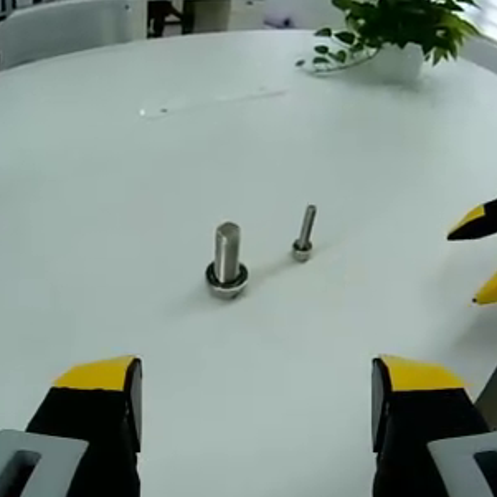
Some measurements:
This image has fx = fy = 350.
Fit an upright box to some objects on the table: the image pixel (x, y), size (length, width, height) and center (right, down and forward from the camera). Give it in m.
1. small metal bolt: [225, 276]; [0.032, 0.021, 0.068]; [-0.017, 0.014, 0.282] m

